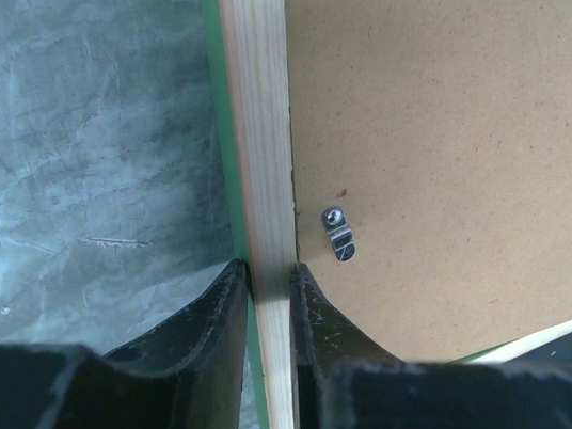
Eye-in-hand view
Along the viewing direction, how far away is the small metal clip @ (x=338, y=235)? (Unit: m) Tell me briefly.
Roughly 0.16 m.
how far apart the wood strip @ (x=255, y=117) and point (x=193, y=282)
(Unit: m) Tell me briefly.
My estimate is 0.07 m.
If I'm looking through this camera, how far away is point (x=204, y=189)? (Unit: m) Tell me briefly.
0.14 m, roughly.
Estimate the real-world distance between point (x=118, y=266) and point (x=295, y=176). (Unit: m) Tell me briefly.
Best guess: 0.06 m.
Please tell me the depth of point (x=557, y=412) as seen from the camera. (Unit: m) Tell me briefly.
I'd estimate 0.03 m.
Does the camera see the wood strip @ (x=255, y=117) at a greater distance than point (x=562, y=37)? (yes/no)
no
